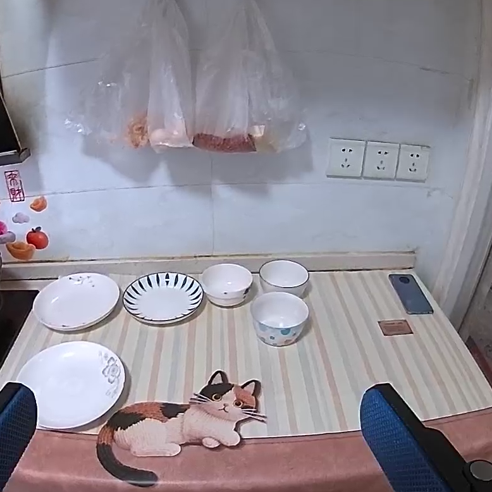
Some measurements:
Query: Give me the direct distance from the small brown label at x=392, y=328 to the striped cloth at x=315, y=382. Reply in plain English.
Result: Taking depth into account, the small brown label at x=392, y=328 and the striped cloth at x=315, y=382 are 259 mm apart.
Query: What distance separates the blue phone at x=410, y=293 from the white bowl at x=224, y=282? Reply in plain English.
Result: The real-world distance between the blue phone at x=410, y=293 and the white bowl at x=224, y=282 is approximately 489 mm.
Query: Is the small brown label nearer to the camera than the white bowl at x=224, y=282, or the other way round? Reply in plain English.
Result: Out of the white bowl at x=224, y=282 and the small brown label, closest to the camera is the small brown label.
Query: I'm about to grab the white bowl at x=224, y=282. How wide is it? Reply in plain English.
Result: From the image, the width of the white bowl at x=224, y=282 is estimated at 119 mm.
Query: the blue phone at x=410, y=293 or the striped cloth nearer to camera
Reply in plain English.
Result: Of the two, the blue phone at x=410, y=293 and the striped cloth, the one nearest the camera is the striped cloth.
